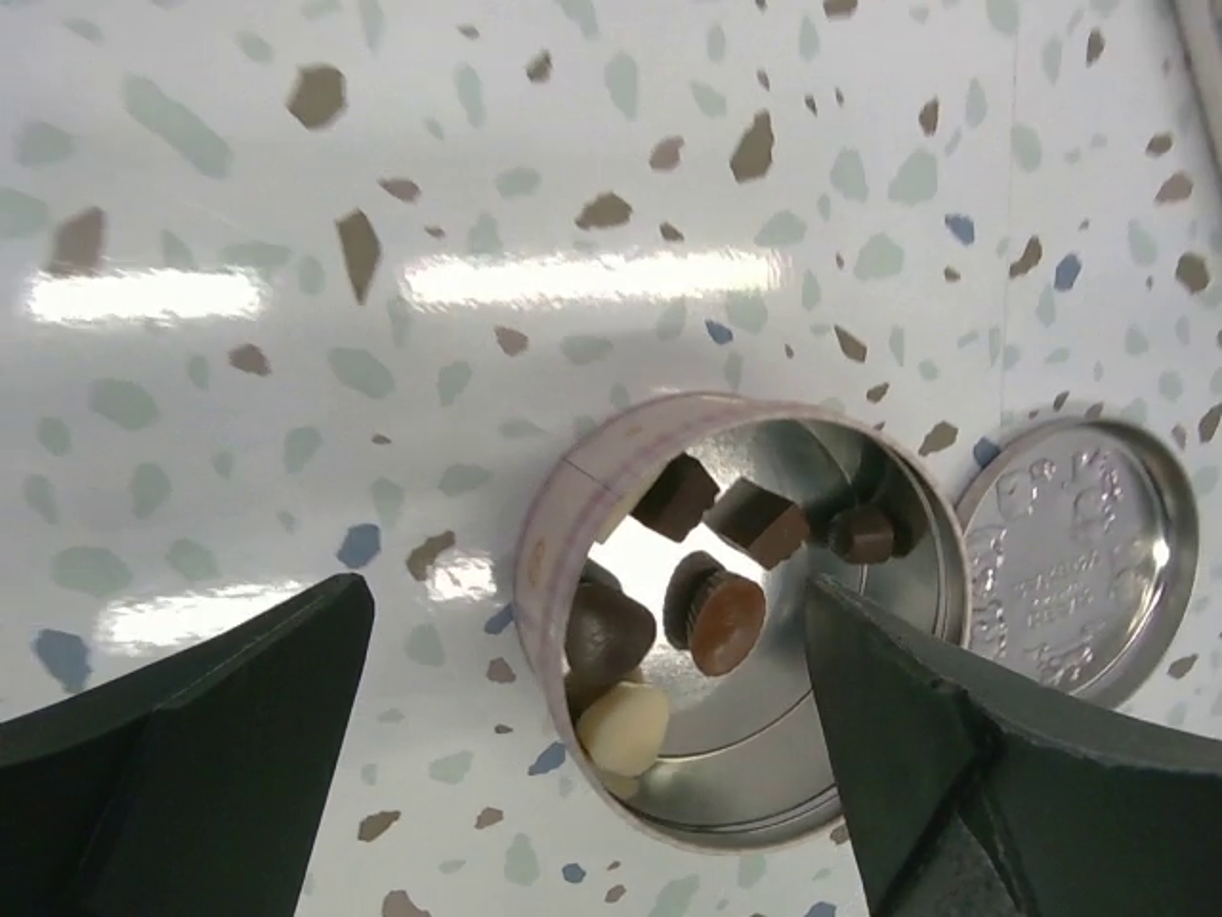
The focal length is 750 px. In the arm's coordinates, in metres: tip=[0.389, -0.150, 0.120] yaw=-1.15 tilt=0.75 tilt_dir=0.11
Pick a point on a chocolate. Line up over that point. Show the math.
Chocolate: at (673, 507)
Where the gripper would land: (508, 496)
Offset right in the picture ≈ 0.047 m
Offset up in the picture ≈ 0.000 m
Picture right, in the arm's axes = (cos(yaw), sin(yaw)) = (cos(-1.15), sin(-1.15)) = (0.408, -0.913)
Picture up, in the arm's axes = (-sin(yaw), cos(yaw)) = (0.913, 0.408)
Move = offset right × picture right + offset up × picture up = 0.047 × (0.408, -0.913) + 0.000 × (0.913, 0.408) = (0.019, -0.043) m
New position = tip + move = (0.389, -0.150) + (0.019, -0.043) = (0.408, -0.193) m
Length of the move = √(0.019² + (-0.043)²) = 0.047 m
Already lined up (within 0.02 m)? 0.047 ≥ 0.02, so no
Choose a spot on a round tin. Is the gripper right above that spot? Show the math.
Round tin: at (739, 782)
Where the gripper would land: (508, 496)
Offset right in the picture ≈ 0.077 m
Offset up in the picture ≈ -0.104 m
Picture right, in the arm's axes = (cos(yaw), sin(yaw)) = (cos(-1.15), sin(-1.15)) = (0.408, -0.913)
Picture up, in the arm's axes = (-sin(yaw), cos(yaw)) = (0.913, 0.408)
Move = offset right × picture right + offset up × picture up = 0.077 × (0.408, -0.913) + (-0.104) × (0.913, 0.408) = (-0.064, -0.113) m
New position = tip + move = (0.389, -0.150) + (-0.064, -0.113) = (0.325, -0.263) m
Length of the move = √((-0.064)² + (-0.113)²) = 0.130 m
Lined up (within 0.02 m)? 0.130 ≥ 0.02, so no
